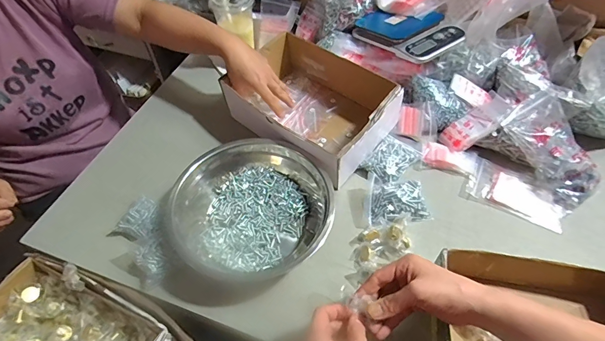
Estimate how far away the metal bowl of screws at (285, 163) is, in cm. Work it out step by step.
Endpoints: (165, 210), (334, 210)
Real size ~ 27.4 cm
Size in the image = 334 - 165 = 169 px
Focal length ~ 370 px
Depth = focal length * real size / size in the image = 370 * 27.4 / 169 = 60.0 cm
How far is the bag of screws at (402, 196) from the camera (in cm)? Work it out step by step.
Endpoints: (367, 213), (430, 212)
Real size ~ 10.5 cm
Size in the image = sqrt((430 - 367)**2 + (213 - 212)**2) = 63 px
Depth = focal length * real size / size in the image = 370 * 10.5 / 63 = 61.7 cm
